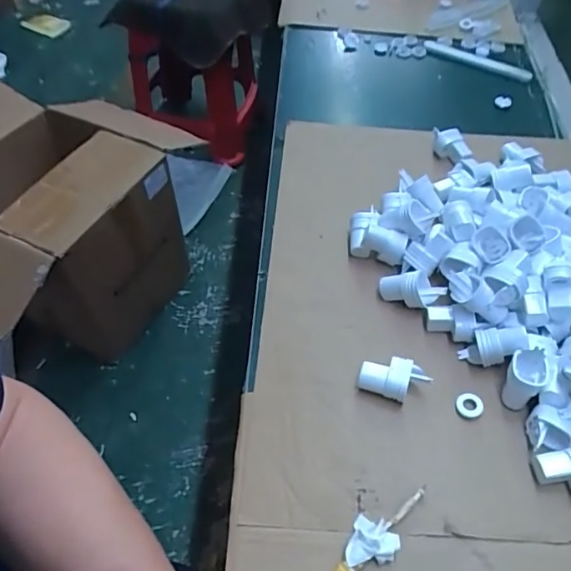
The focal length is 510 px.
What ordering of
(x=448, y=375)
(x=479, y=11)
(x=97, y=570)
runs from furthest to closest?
(x=479, y=11)
(x=448, y=375)
(x=97, y=570)

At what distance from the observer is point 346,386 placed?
17.67 inches

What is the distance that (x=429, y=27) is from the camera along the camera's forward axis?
864 millimetres

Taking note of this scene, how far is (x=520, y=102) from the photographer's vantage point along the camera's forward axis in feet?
2.407

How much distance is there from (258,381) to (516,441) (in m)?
0.228

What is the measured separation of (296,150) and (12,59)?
1.885 meters

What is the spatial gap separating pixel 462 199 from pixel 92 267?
889mm

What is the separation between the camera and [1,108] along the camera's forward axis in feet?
4.201

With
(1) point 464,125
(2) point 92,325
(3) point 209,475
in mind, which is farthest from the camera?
(2) point 92,325

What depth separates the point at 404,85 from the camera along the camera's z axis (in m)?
0.806

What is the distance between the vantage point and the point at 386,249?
525 millimetres

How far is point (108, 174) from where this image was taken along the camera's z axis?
1.133 meters

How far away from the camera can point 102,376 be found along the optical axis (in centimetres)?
124.5

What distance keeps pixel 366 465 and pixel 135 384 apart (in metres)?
0.947

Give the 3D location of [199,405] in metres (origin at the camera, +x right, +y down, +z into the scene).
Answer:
(-0.204, 0.286, 1.219)

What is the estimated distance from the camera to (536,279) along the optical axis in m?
0.465

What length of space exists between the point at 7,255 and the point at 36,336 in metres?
0.373

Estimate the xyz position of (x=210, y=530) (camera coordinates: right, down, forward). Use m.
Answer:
(-0.154, 0.507, 1.052)

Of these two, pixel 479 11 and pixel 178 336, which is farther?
pixel 178 336

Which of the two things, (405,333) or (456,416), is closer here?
(456,416)

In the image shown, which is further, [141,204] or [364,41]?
[141,204]

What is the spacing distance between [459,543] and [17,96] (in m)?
1.323

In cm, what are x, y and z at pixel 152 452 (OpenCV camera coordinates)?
(-29.3, 37.1, 113.7)
